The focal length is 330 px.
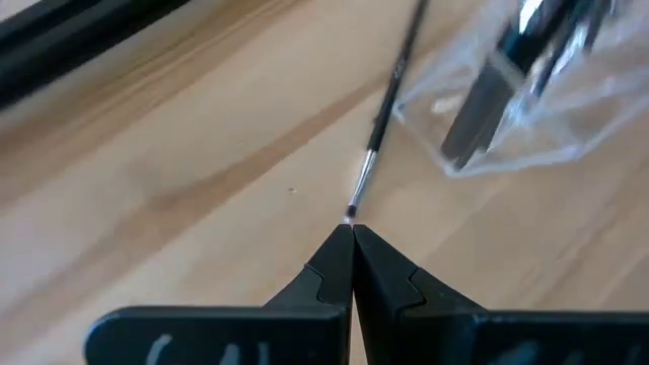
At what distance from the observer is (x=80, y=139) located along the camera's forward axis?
0.152m

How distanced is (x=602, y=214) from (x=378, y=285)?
19.9 centimetres

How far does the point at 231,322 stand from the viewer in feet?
0.113

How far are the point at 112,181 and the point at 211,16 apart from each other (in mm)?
96

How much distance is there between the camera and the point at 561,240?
0.190m

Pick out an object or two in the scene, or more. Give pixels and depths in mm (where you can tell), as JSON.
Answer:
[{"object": "holder", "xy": [527, 91]}, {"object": "thin dark brush", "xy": [385, 101], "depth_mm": 179}]

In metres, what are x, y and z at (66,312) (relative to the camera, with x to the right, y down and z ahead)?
(-0.116, 0.056, 0.144)

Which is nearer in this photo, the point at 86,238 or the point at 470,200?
the point at 86,238

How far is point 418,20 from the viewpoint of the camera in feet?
0.613

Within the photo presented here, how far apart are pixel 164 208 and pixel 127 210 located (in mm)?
17

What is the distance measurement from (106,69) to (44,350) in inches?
5.10

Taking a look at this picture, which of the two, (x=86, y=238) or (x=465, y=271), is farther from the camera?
(x=465, y=271)

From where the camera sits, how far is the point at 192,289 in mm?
154

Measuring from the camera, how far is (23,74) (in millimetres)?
146

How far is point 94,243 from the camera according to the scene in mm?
149

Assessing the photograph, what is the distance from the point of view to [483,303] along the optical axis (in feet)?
0.585

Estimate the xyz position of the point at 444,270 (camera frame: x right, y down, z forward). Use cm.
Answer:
(6.3, 4.5, 17.6)
